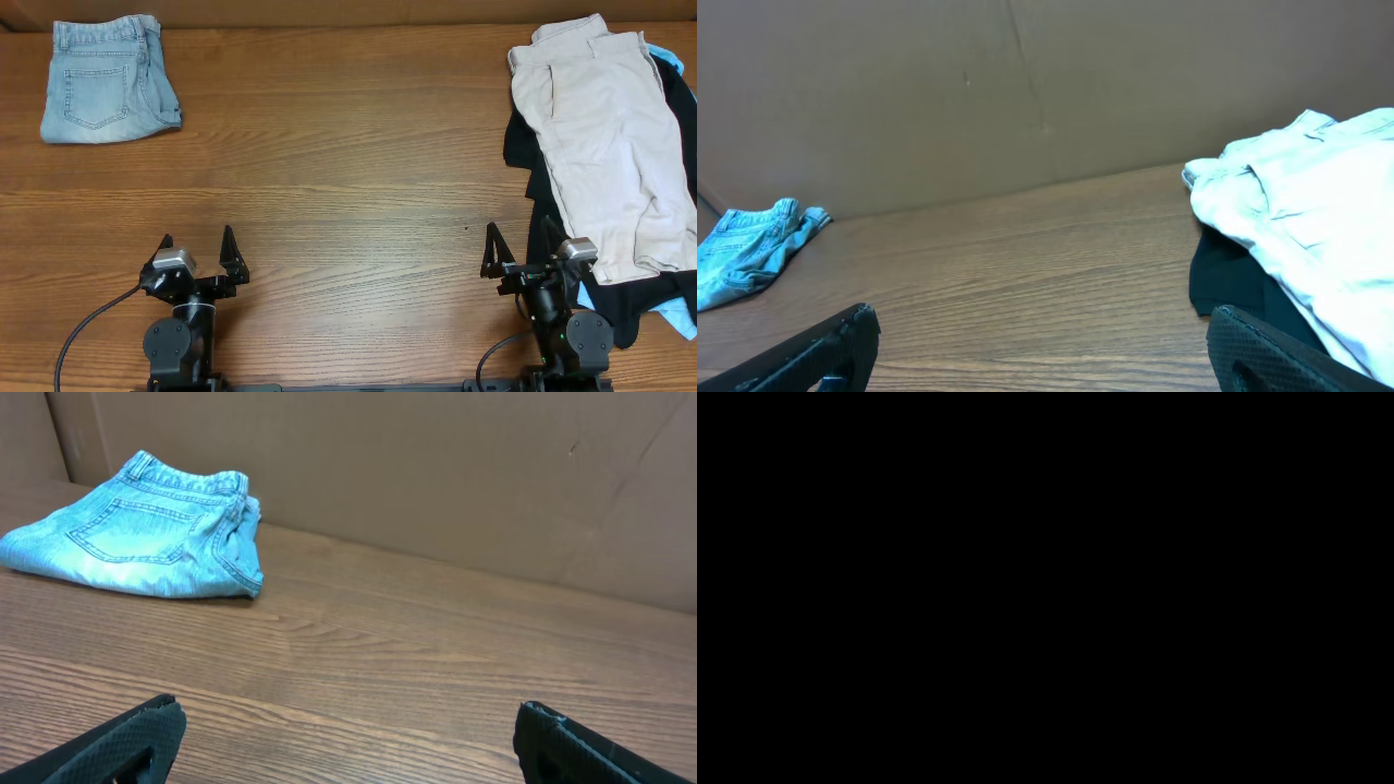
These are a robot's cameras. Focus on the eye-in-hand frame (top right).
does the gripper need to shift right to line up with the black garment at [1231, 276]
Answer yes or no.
yes
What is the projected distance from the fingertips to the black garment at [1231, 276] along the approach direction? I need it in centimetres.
18.9 cm
